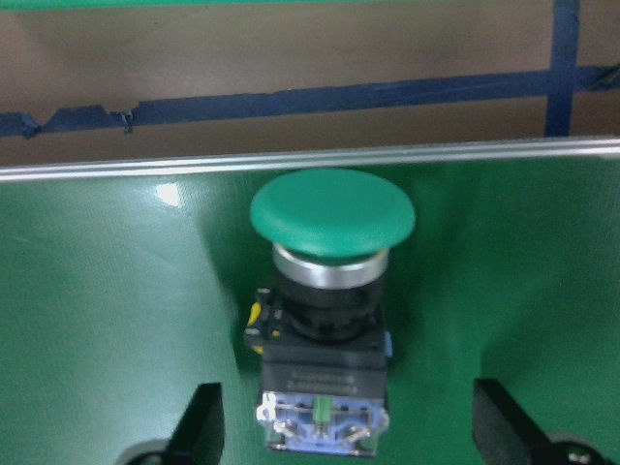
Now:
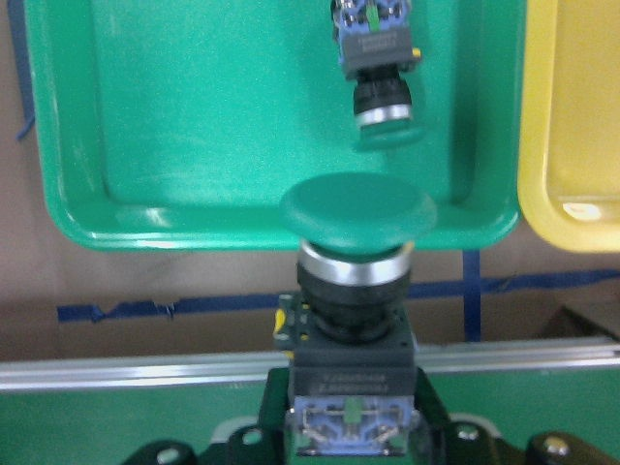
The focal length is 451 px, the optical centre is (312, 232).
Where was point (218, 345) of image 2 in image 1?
hidden
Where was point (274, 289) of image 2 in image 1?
[271, 88]
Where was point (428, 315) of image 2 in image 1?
[493, 125]
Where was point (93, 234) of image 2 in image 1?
out of view
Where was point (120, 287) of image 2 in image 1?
[56, 85]
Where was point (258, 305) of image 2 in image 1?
[247, 112]
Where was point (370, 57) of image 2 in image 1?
out of view
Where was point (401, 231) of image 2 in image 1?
moved
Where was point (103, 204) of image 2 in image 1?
out of view
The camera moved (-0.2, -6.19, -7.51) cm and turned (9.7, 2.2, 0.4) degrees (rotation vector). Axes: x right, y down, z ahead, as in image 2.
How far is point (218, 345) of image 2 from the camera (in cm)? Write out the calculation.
In image 1: hidden, so can't triangulate
Depth by eye ~ 27.5 cm
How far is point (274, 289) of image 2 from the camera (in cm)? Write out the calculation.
In image 1: (271, 88)
Lens distortion: small
With the camera's turn undone = (271, 88) rotated by (-9.7, -2.2, -0.4) degrees = (255, 168)
Shift in y = 168 - 289 = -121 px
Pixels from centre = 168 - 232 = -64 px
Depth = (focal length * move down - pixels from centre * move ahead) / shift = (451 * (-6.19) - (-64) * (-7.51)) / (-121) = (-2791.69 - 480.64) / (-121) = -3272.33 / (-121) = 27.0 cm
